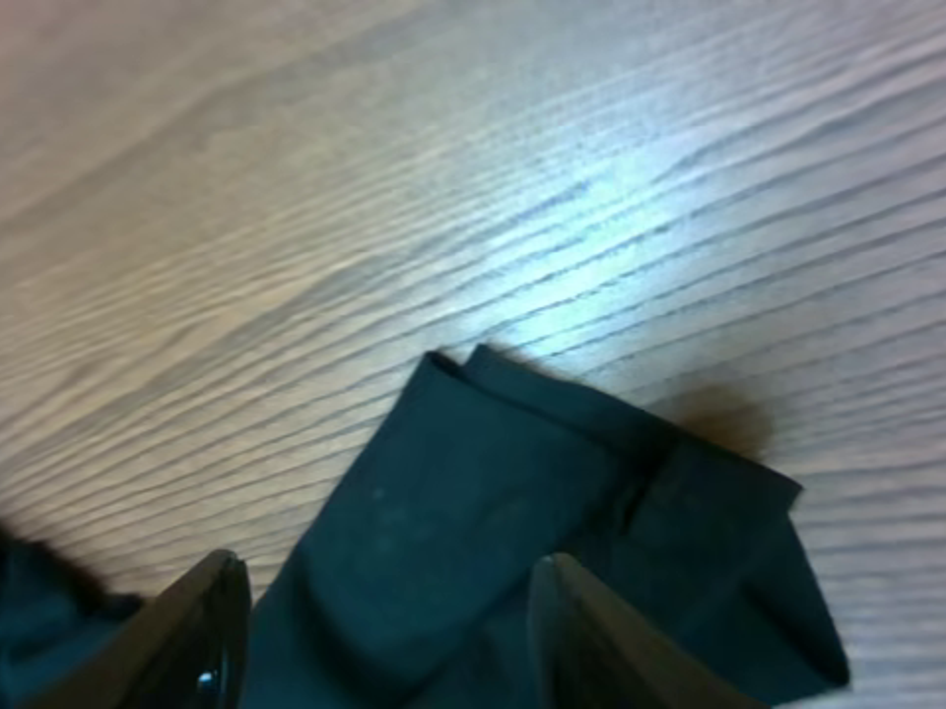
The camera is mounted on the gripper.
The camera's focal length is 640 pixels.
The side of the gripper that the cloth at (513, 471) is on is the right.
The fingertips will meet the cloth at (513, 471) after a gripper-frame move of 4.8 cm right, 7.4 cm down and 13.6 cm forward.
